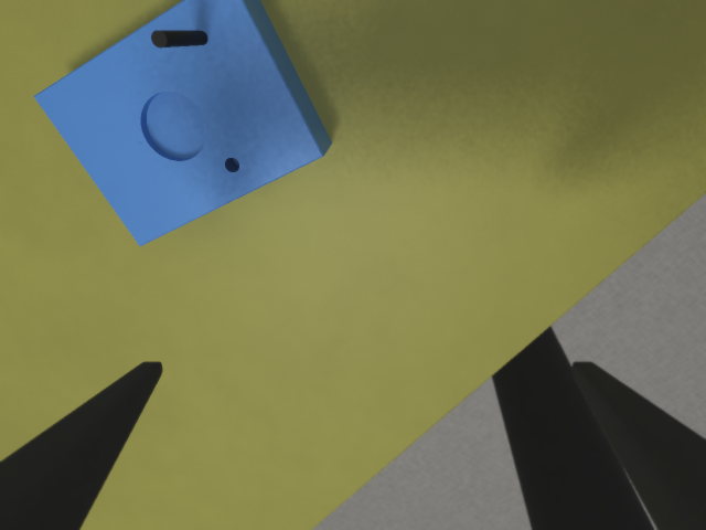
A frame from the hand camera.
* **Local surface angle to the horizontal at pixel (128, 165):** 0°
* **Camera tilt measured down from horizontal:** 64°
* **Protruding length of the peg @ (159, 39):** 3.1 cm
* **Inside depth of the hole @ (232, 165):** 1.0 cm
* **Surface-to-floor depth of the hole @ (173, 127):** 0.4 cm
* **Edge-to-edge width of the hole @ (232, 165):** 0.5 cm
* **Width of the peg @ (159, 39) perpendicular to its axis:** 0.4 cm
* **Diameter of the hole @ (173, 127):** 2.4 cm
